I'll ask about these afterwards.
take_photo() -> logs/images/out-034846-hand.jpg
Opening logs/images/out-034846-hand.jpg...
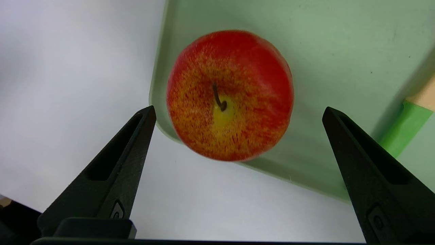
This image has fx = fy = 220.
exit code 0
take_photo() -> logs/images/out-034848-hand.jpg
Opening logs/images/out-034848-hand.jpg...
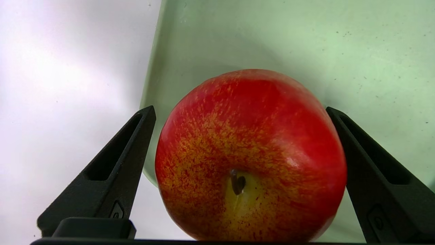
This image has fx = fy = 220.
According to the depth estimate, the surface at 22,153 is 189 mm from the camera.
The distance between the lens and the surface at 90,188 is 74 mm.
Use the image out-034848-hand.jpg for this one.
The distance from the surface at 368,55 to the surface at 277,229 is 105 mm.
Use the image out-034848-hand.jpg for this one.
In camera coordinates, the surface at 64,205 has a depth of 67 mm.
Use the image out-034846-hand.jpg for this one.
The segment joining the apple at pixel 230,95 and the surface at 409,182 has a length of 81 mm.
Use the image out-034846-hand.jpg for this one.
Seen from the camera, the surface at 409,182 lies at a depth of 77 mm.
